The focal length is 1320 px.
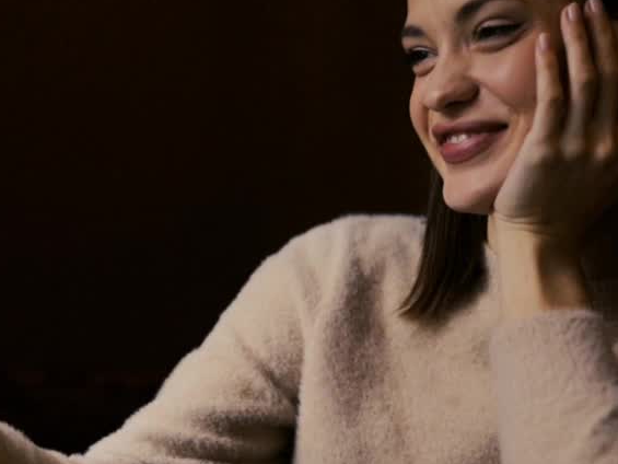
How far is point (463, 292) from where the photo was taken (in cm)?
137

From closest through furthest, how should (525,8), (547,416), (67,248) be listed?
(547,416)
(525,8)
(67,248)

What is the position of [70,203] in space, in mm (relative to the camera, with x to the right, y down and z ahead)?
(-411, -50, 2257)

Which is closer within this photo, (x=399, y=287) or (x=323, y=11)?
(x=399, y=287)

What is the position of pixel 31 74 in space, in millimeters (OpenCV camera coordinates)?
(-478, -271, 2247)

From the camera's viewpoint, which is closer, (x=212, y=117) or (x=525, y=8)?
(x=525, y=8)

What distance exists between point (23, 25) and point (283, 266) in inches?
41.0

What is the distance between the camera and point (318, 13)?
2.39 m

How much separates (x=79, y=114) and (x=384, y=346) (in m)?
1.08

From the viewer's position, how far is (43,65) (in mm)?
2252

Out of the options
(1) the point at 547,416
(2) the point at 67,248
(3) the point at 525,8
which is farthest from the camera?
(2) the point at 67,248

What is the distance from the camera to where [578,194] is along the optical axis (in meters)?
1.13

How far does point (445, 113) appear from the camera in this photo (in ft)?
4.13

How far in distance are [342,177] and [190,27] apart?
0.38m

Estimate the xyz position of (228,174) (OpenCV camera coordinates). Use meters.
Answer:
(-0.14, -0.10, 2.33)

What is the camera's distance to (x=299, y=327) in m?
1.34

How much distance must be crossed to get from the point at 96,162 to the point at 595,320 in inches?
53.5

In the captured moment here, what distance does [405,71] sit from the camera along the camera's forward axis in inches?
94.5

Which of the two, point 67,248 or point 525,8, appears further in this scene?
point 67,248

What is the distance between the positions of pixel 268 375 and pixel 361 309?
120 mm

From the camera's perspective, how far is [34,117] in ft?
7.37

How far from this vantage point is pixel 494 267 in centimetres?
138

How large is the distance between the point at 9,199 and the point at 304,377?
41.8 inches
